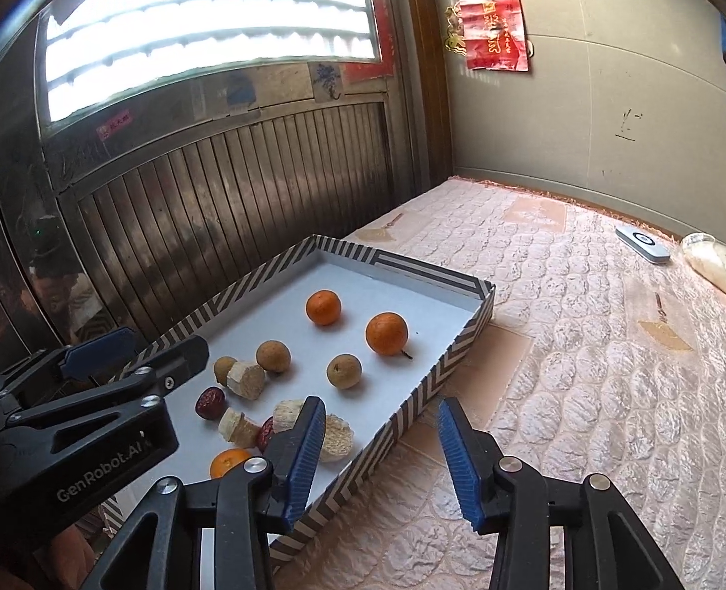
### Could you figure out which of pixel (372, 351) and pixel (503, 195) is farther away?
pixel (503, 195)

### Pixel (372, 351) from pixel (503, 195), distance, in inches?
17.6

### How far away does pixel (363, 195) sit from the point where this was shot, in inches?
24.7

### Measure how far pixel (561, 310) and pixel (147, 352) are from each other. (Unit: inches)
15.6

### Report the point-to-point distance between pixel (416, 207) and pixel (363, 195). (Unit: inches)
6.5

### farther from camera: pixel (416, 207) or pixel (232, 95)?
pixel (416, 207)

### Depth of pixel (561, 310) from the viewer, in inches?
9.8

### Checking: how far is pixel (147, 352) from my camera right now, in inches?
9.4

